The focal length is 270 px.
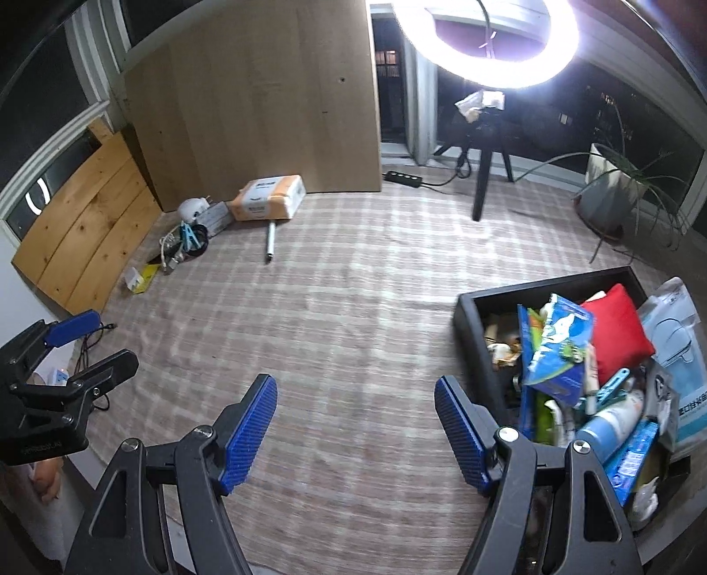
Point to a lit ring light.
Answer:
[486,44]

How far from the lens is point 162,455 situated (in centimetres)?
6.0

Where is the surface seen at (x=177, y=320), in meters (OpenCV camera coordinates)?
(-0.263, 0.027, 0.345)

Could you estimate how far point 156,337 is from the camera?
33.4 cm

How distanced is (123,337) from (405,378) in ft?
1.487

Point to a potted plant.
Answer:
[614,186]

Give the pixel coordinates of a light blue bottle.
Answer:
(612,420)

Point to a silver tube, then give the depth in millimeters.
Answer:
(271, 243), 396 millimeters

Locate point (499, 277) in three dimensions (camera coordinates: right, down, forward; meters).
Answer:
(0.196, -0.033, 0.330)

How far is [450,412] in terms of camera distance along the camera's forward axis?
92mm

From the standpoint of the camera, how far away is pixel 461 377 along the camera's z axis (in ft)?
0.889

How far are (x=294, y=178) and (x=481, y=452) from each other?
0.470m

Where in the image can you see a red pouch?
(619,327)

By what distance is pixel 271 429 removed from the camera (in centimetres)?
26.1

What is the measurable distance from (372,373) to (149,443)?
31.6 centimetres

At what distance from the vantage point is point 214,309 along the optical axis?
34.8 centimetres

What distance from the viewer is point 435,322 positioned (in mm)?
309

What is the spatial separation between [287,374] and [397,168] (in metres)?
0.421

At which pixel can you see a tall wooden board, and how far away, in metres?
(265, 97), 0.338 metres

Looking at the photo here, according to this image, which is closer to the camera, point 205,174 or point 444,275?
point 444,275

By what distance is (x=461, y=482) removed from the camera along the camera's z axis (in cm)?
21.3

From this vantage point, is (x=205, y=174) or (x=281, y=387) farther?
(x=205, y=174)

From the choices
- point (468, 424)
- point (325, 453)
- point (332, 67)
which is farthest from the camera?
point (332, 67)
